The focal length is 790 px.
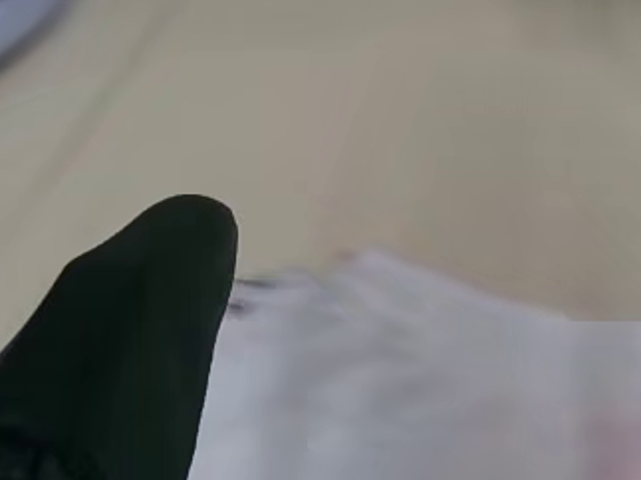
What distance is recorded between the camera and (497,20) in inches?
13.57

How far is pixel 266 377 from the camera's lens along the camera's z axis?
0.786 ft

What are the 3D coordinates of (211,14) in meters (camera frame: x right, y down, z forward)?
(-0.055, -0.114, 0.395)

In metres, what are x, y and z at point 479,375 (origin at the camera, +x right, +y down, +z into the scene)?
(0.046, 0.039, 0.227)

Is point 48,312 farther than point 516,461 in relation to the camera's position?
No

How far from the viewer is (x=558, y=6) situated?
1.124 feet

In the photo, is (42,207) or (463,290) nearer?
(463,290)

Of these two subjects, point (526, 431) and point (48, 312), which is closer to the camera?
point (48, 312)

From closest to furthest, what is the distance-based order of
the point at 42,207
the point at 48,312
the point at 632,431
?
the point at 48,312 < the point at 632,431 < the point at 42,207

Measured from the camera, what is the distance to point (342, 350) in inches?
9.46

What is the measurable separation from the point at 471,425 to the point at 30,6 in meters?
0.302

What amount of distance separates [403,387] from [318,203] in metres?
0.090

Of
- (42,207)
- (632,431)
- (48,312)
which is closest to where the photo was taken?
(48,312)

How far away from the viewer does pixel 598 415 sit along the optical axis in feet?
0.687

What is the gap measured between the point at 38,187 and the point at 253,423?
15.9 cm

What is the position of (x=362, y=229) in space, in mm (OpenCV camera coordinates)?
(15, -4, 283)

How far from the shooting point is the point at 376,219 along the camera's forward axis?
28.4 cm

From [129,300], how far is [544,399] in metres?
0.166

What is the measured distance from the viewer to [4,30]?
1.261 ft

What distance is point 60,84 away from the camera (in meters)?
0.382

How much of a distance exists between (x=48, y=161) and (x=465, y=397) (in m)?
0.214

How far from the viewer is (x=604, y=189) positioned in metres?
0.270
